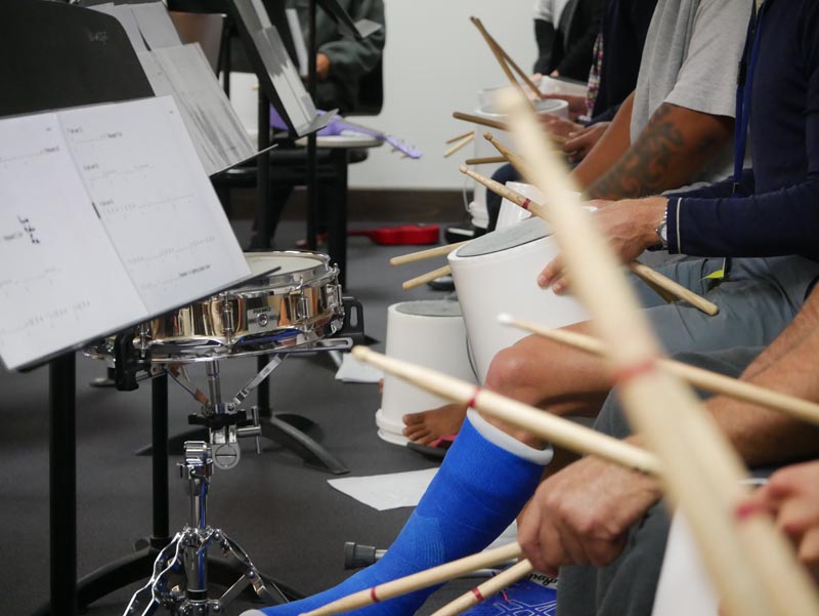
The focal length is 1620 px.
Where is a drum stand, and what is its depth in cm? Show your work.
Pixel: (195, 556)
Edge pixels: (192, 615), (207, 443)
Apparent size = √((207 - 192)² + (615 - 443)²) = 173 px
True size ≈ 25.0 cm
Distance from the camera = focal length · true size / apparent size = 1620 · 25.0 / 173 = 234.1 cm
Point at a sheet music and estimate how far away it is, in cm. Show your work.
Pixel: (155, 199)
Edge pixels: (103, 105), (204, 293)
Apparent size = √((204 - 103)² + (293 - 105)²) = 213 px
True size ≈ 29.1 cm
Distance from the camera = focal length · true size / apparent size = 1620 · 29.1 / 213 = 221.3 cm
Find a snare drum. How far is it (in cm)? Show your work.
Pixel: (254, 311)
Edge pixels: (147, 347), (338, 284)
Apparent size = √((338 - 147)² + (347 - 284)²) = 201 px
True size ≈ 29.7 cm
Distance from the camera = focal length · true size / apparent size = 1620 · 29.7 / 201 = 239.4 cm
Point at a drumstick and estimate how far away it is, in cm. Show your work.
Pixel: (517, 414)
Edge pixels: (354, 350), (658, 469)
Apparent size = √((658 - 354)² + (469 - 350)²) = 326 px
True size ≈ 28.2 cm
Distance from the camera = focal length · true size / apparent size = 1620 · 28.2 / 326 = 140.1 cm
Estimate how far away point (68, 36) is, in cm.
226.2
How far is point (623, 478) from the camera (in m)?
1.808
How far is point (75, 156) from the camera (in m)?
2.123
